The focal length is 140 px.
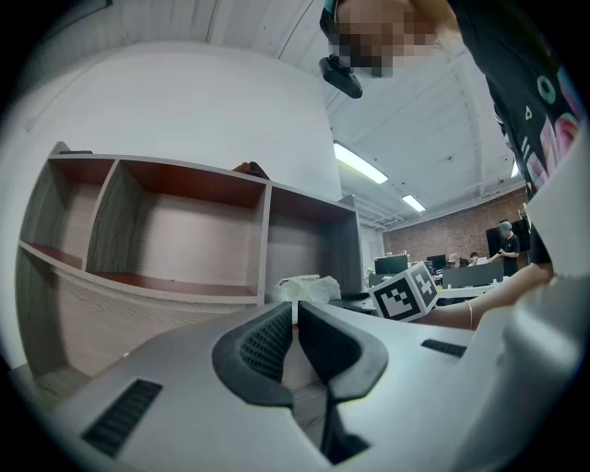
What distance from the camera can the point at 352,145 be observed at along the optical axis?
222.5cm

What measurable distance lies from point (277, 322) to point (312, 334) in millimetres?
25

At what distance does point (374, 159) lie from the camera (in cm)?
247.2

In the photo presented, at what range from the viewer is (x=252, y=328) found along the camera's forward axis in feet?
0.208

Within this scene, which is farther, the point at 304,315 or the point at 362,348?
the point at 304,315

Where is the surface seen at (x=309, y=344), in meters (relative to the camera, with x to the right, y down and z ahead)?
(0.010, 0.080, 0.087)

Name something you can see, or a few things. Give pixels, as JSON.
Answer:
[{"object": "pack", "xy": [304, 289]}]

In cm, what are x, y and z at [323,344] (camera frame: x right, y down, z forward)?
(1.7, 6.8, 7.2)

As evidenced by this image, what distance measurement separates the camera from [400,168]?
2.591 m

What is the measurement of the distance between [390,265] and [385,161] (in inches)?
86.61

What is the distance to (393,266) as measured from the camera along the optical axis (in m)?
2.411

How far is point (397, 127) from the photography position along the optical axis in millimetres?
1697

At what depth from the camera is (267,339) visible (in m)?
0.073

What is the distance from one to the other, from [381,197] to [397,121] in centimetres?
247.2

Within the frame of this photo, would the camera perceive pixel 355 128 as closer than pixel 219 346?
No

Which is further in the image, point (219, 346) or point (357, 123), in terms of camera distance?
point (357, 123)

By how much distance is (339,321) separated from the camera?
0.227ft
